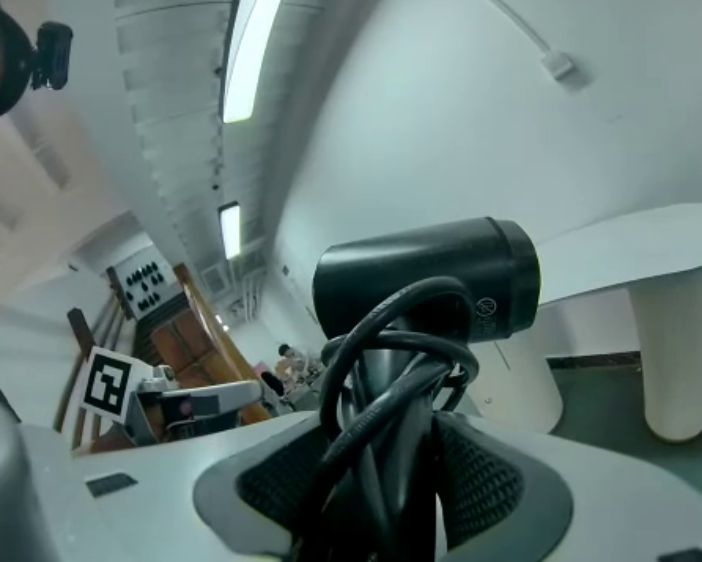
distance from camera to pixel x=353, y=166? -> About 1.57 m from the camera.
Compute the depth of pixel x=284, y=408 in camera coordinates. -> 1.93 m.
What depth would a depth sensor at the camera report for pixel x=491, y=260? -> 0.10 m from the camera.
How far away from the viewer does pixel x=282, y=225 sit? -> 2.96 m.
Is pixel x=323, y=90 less than 0.88 m out from the lens? -> no
i need the depth for pixel x=252, y=293 -> Roughly 5.08 m.
Next, the distance between pixel x=252, y=293 and pixel x=323, y=90. -> The distance is about 4.42 m.
